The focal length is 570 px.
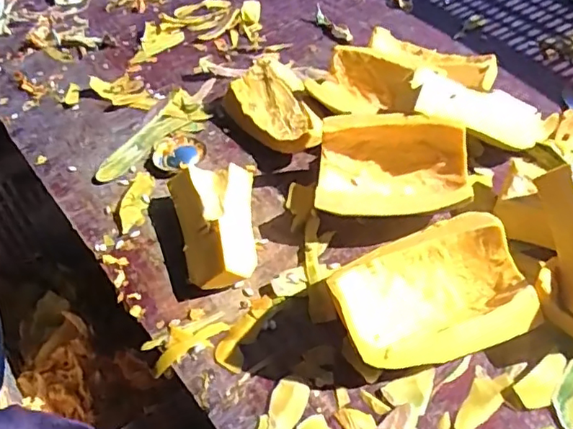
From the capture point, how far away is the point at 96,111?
32.35 inches

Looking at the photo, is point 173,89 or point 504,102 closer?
point 504,102

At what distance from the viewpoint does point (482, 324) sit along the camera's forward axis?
1.570ft

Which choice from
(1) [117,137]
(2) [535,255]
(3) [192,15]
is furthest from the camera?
(3) [192,15]

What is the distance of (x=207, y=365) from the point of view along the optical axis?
521 mm

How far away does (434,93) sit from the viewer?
0.634m

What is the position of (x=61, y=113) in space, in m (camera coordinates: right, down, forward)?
(-0.328, -0.148, 0.817)

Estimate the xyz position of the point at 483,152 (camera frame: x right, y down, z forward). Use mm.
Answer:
(234, -74, 682)

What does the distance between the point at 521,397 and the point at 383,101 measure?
16.19 inches

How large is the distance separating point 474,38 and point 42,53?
0.717 metres

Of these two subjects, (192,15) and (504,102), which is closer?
(504,102)

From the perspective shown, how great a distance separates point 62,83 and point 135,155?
238 mm

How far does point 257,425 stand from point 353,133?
1.056 ft

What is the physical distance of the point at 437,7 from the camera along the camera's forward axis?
0.968m

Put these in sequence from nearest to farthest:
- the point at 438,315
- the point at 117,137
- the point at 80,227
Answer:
the point at 438,315 < the point at 80,227 < the point at 117,137

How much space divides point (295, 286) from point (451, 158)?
23.2 centimetres

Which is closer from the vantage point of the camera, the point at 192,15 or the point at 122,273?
the point at 122,273

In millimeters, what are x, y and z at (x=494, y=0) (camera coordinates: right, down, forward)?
(351, -363, 973)

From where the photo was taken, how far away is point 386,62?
2.500 ft

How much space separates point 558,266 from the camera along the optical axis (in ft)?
1.679

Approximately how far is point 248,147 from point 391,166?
0.191m

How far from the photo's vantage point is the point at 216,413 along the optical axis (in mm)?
486

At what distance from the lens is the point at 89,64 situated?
915 mm
